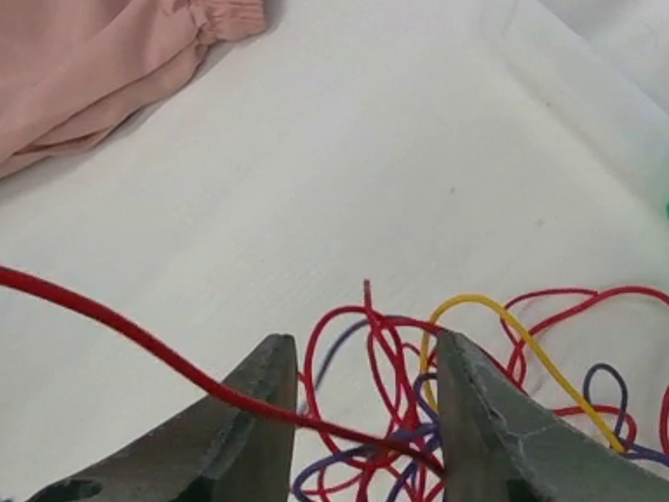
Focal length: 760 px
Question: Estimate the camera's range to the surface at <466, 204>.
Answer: 33 cm.

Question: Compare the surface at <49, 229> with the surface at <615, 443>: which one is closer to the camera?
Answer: The surface at <615, 443>.

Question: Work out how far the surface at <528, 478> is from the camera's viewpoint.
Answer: 8 cm.

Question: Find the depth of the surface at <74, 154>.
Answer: 45 cm.

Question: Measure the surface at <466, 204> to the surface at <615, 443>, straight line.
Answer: 12 cm.

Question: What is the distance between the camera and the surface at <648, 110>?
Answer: 27 cm.

